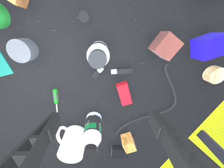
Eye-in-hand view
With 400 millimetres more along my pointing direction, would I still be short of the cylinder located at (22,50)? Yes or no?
No.
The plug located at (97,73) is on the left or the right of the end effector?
left
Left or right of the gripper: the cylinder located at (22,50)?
left
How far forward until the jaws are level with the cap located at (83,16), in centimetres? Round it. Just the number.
19
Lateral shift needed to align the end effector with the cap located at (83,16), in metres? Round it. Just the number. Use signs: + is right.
-0.04
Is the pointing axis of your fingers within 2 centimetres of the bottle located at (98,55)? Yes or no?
No.
